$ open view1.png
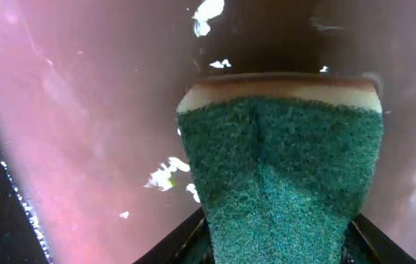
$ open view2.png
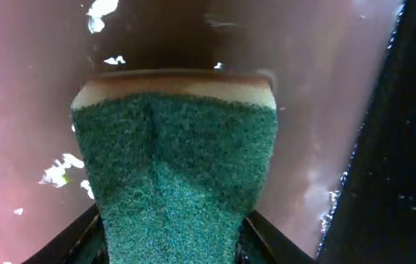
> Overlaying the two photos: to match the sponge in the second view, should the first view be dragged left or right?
Left.
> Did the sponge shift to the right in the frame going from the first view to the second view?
No.
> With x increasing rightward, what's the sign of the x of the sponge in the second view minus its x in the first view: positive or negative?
Negative.
